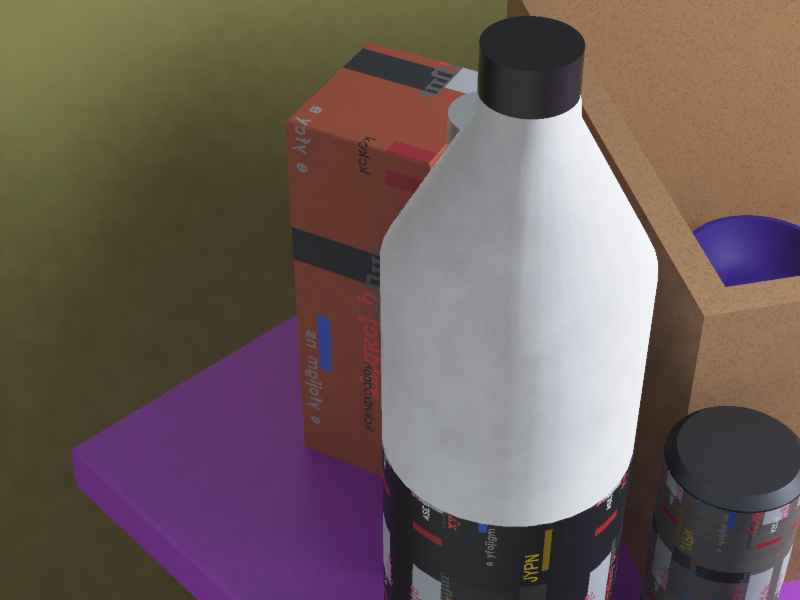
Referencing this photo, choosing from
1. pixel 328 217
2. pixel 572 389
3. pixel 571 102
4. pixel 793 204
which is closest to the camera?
pixel 571 102

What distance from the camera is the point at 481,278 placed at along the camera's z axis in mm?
440

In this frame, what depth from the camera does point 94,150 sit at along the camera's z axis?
2.920 feet

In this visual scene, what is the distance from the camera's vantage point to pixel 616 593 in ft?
2.186

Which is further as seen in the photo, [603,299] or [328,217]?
[328,217]

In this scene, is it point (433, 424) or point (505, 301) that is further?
point (433, 424)

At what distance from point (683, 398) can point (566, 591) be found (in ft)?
0.337

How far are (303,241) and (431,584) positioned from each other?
0.181m

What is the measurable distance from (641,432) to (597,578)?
12.2 centimetres

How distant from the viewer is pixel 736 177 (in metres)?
0.841

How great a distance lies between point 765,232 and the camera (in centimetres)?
82.6

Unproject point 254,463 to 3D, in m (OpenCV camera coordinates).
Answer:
(-0.070, 0.079, 0.726)

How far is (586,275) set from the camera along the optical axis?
44.2cm

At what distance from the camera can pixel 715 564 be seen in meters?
0.552

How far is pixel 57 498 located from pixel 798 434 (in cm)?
57.4

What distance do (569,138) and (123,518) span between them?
0.375m

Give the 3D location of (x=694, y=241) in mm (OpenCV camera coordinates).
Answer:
(114, -23, 583)

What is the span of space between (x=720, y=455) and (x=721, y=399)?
4.1cm

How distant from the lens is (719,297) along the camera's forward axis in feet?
1.830

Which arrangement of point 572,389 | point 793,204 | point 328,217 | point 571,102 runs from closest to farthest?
point 571,102, point 572,389, point 328,217, point 793,204

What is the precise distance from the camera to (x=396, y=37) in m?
1.035

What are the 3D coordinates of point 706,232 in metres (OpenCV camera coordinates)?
(0.167, -0.037, 0.819)

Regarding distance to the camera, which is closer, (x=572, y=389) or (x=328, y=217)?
(x=572, y=389)
